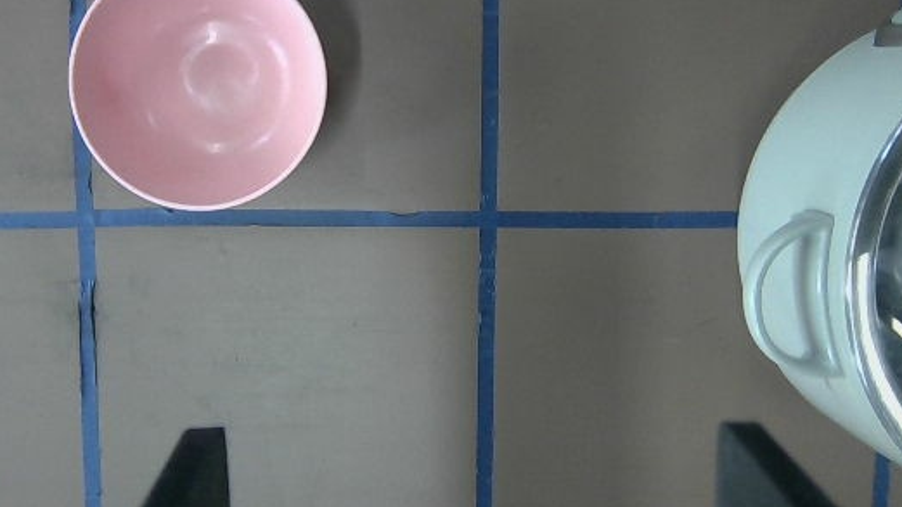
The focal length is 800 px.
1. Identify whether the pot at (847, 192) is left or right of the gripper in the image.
Right
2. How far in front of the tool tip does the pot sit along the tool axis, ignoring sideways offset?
7.4 inches
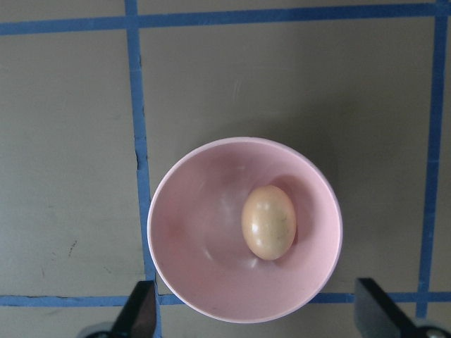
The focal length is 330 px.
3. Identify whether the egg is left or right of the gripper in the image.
Right
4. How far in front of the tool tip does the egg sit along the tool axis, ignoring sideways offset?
3.4 inches
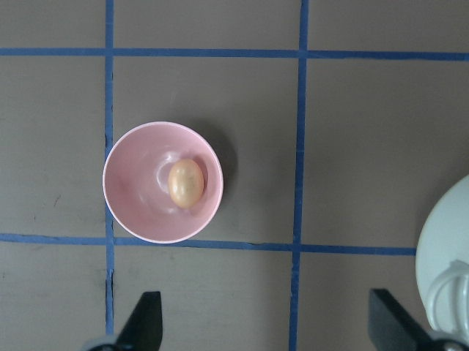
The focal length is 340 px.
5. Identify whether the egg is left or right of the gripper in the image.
Left
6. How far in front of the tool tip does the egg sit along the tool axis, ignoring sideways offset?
9.4 inches
